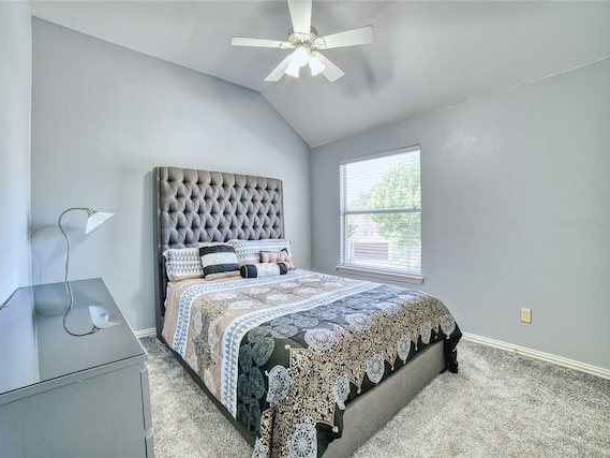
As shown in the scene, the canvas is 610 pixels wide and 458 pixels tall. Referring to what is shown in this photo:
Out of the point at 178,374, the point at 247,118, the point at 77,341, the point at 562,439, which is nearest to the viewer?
the point at 77,341

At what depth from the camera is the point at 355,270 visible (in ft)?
12.7

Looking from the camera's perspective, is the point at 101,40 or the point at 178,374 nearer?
the point at 178,374

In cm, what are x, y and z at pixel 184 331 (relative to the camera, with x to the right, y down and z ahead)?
(-93, 79, 216)

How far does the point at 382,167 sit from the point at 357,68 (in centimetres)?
121

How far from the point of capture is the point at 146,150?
2.96 metres

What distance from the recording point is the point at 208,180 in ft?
10.6

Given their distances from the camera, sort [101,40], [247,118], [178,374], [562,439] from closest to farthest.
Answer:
[562,439], [178,374], [101,40], [247,118]

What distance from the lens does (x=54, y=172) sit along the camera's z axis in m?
2.47

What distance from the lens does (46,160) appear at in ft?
7.99

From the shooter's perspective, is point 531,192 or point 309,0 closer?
point 309,0

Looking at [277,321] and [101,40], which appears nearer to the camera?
[277,321]

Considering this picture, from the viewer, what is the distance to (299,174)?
4394 millimetres

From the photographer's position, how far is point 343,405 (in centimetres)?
136

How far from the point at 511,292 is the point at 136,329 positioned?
3.70 m

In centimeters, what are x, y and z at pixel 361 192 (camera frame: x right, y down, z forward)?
(78, -50, 387)

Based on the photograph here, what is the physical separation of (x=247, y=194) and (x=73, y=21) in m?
2.21

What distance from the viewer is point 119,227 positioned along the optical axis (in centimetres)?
281

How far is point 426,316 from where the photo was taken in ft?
6.74

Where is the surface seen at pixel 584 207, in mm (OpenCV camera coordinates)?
(2213, -170, 2253)

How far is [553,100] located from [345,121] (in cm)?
207

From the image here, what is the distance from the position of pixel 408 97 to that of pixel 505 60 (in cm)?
86

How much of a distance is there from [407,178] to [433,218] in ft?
1.90
